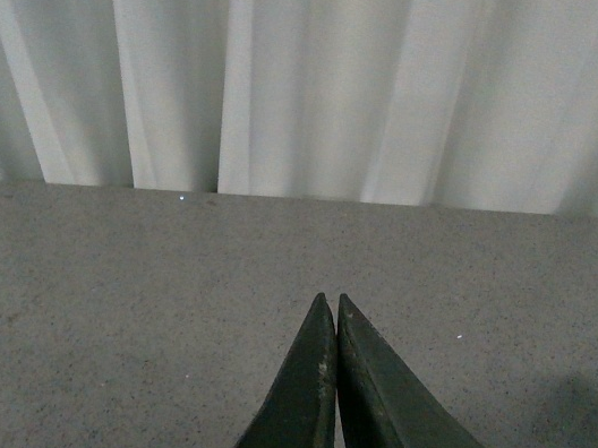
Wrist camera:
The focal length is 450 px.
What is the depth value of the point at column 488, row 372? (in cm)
42 cm.

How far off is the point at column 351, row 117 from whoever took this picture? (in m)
0.59 m.

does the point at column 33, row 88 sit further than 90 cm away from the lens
Nope.

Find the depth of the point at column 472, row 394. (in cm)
40 cm.

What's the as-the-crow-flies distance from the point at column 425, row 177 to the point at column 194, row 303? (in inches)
14 in.

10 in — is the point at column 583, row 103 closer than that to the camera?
Nope.

